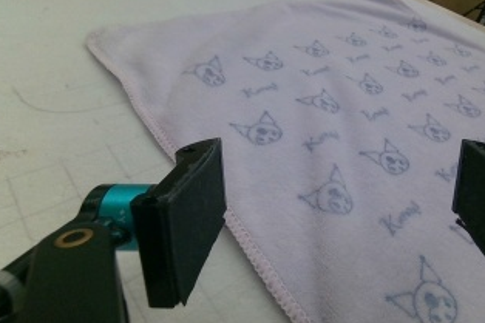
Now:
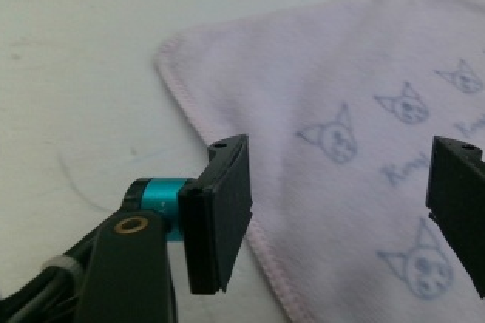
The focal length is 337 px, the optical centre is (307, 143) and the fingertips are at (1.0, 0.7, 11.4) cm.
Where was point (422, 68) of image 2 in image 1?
[284, 45]
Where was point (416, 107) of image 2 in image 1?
[274, 63]
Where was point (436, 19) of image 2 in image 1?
[300, 20]
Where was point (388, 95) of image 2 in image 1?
[254, 56]
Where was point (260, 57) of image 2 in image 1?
[162, 39]
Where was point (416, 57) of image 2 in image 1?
[280, 39]
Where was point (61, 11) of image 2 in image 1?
[16, 20]
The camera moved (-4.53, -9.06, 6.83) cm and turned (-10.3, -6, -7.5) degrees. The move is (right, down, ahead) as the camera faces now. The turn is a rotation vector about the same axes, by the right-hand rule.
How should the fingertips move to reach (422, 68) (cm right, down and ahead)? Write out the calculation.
Same point in image 1: (284, 45)
Lens distortion: small
Corrected for the turn = (284, 45) rotated by (10.3, 6, 7.5) degrees = (337, -25)
Disparity in y = -25 − 68 = -93 px
Pixels from centre = -25 − 143 = -168 px
Depth = (focal length × move down − pixels from centre × move ahead) ÷ disparity = (337 × (-9.06) − (-168) × 6.83) ÷ (-93) = (-3053.22 − (-1147.44)) ÷ (-93) = -1905.78 ÷ (-93) = 20.5 cm
Right of the camera = (x − centre x) × depth ÷ focal length = (422 − 307) × 20.5 ÷ 337 = 7.0 cm
Down from the camera = (y − centre y) × depth ÷ focal length = (68 − 143) × 20.5 ÷ 337 = -4.6 cm
From the fingertips = (right, down, depth) − fingertips = (7.0, -4.6, 20.5) − (1.0, 0.7, 11.4) = (6.0, -5.3, 9.1) cm
Between the fingers? no
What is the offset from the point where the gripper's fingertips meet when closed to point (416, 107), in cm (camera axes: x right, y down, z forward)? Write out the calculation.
Same point in image 1: (274, 63)
Lens distortion: small
Corrected for the turn = (274, 63) rotated by (10.3, 6, 7.5) degrees = (324, -6)
Disparity in y = -6 − 107 = -113 px
Pixels from centre = -6 − 143 = -149 px
Depth = (focal length × move down − pixels from centre × move ahead) ÷ disparity = (337 × (-9.06) − (-149) × 6.83) ÷ (-113) = (-3053.22 − (-1017.67)) ÷ (-113) = -2035.55 ÷ (-113) = 18.0 cm
Right of the camera = (x − centre x) × depth ÷ focal length = (416 − 307) × 18.0 ÷ 337 = 5.8 cm
Down from the camera = (y − centre y) × depth ÷ focal length = (107 − 143) × 18.0 ÷ 337 = -1.9 cm
From the fingertips = (right, down, depth) − fingertips = (5.8, -1.9, 18.0) − (1.0, 0.7, 11.4) = (4.8, -2.6, 6.6) cm
Between the fingers? no
